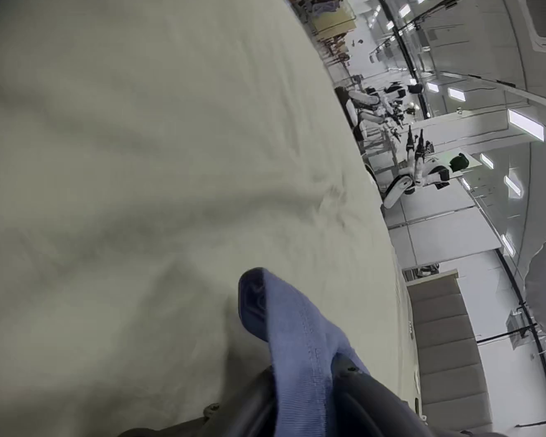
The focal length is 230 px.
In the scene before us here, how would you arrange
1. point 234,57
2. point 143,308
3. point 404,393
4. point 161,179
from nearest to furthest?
point 143,308
point 161,179
point 234,57
point 404,393

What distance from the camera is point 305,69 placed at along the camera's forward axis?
19.99 inches

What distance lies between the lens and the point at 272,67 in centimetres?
29.9

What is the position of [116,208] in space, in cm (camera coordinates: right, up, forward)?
(-6.5, 0.6, 8.5)

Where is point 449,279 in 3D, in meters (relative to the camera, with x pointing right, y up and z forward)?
(1.106, -0.360, 1.157)

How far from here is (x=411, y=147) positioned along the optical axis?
92.01 inches

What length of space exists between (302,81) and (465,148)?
21.894 ft

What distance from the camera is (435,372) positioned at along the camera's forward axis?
774 mm

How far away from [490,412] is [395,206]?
3.868 meters

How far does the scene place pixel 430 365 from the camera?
81.8 cm

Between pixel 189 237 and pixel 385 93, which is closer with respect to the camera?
pixel 189 237

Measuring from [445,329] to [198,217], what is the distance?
1374 millimetres

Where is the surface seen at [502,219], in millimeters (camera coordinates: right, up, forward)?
(8852, 377, 6198)

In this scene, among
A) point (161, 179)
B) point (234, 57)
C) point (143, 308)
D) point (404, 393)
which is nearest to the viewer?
point (143, 308)

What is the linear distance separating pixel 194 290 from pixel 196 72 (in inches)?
5.95

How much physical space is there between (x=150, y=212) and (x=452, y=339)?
4.518 feet

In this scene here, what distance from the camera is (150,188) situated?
0.336 feet

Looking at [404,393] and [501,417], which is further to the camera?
[501,417]

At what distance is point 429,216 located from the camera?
3202mm

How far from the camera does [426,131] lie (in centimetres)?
493.2

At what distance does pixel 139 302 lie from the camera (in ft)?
0.267

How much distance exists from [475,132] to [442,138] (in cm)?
103.0

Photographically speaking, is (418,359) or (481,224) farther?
(481,224)
